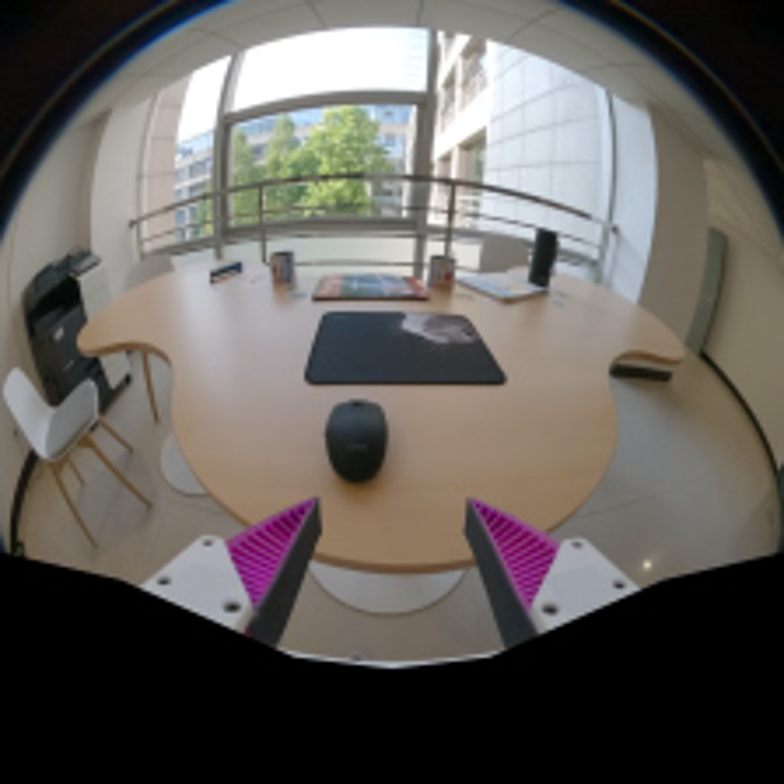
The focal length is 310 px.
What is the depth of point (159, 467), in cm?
110.7
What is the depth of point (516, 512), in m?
0.259
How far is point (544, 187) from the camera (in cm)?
251.1
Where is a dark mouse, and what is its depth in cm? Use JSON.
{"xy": [355, 435], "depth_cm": 28.9}
